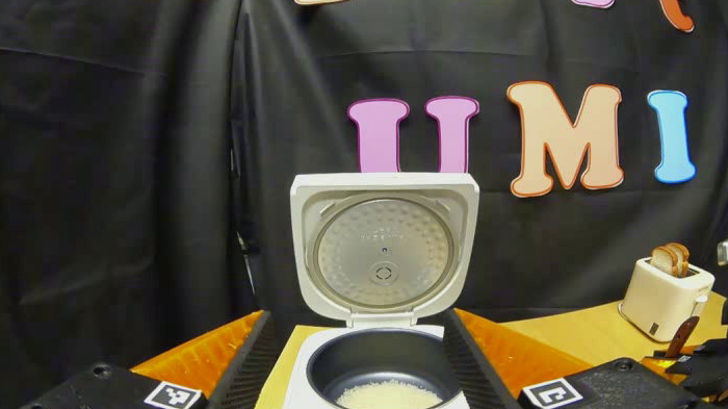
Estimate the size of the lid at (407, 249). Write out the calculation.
Real span ~ 22.6 cm
Edge pixels: (294, 249), (470, 249)
Span in the image = 470 - 294 = 176 px
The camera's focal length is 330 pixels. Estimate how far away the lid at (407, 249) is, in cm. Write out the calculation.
Distance = focal length * real span / span in the image = 330 * 22.6 / 176 = 42.4 cm
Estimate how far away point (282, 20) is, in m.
0.809
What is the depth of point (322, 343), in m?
0.371
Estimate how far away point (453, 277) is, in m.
0.412
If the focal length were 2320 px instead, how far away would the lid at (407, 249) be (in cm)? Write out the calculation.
Distance = focal length * real span / span in the image = 2320 * 22.6 / 176 = 297.9 cm
